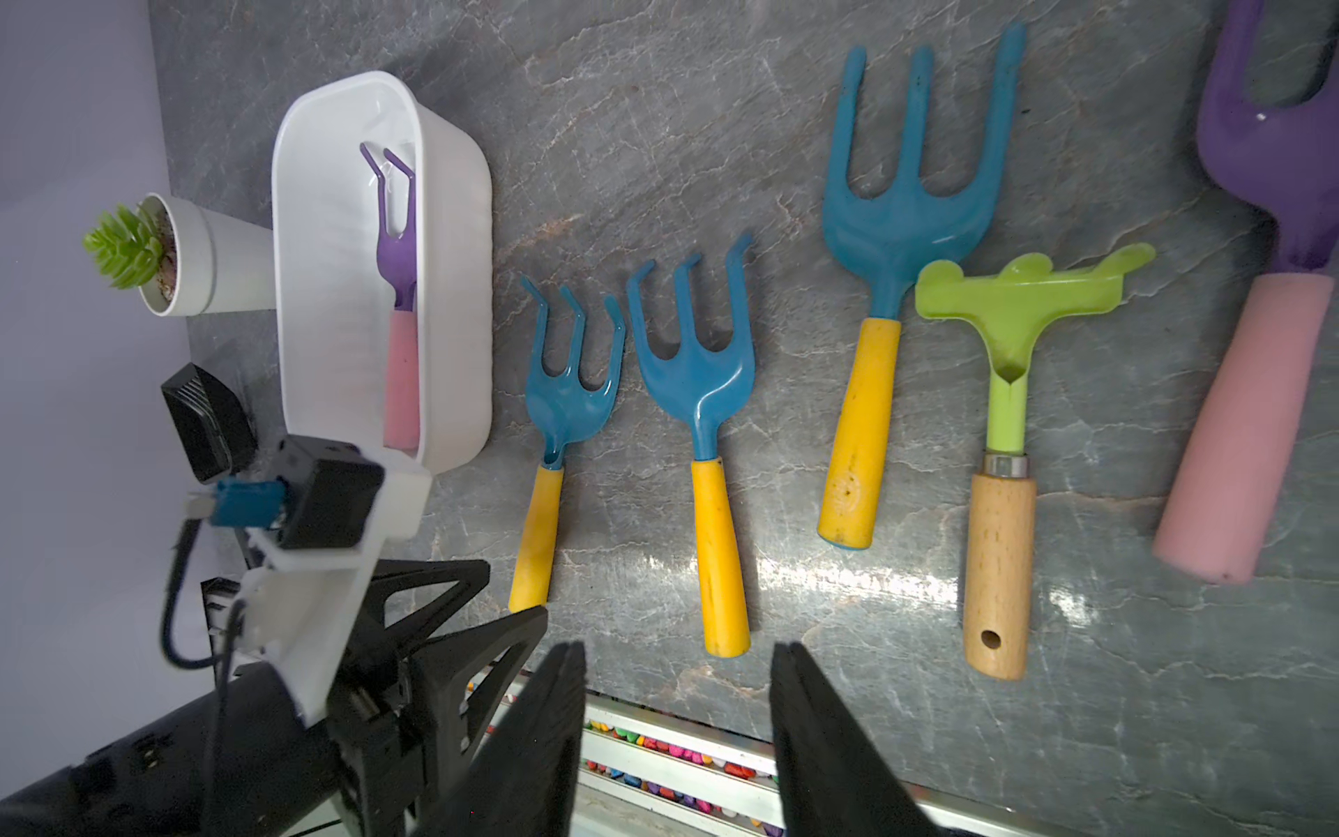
Query: If the potted plant stays put and the wooden handle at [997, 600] is nudged so they touch, which way is the wooden handle nudged, right or left, as the camera sees it?
Result: left
Query: Of two statements, 'the wooden handle is left of the centre' and 'the wooden handle is right of the centre', which is false, the first or the second?
Result: the first
Query: Which edge of the photo, right or left, is the potted plant nearer to?
Result: left
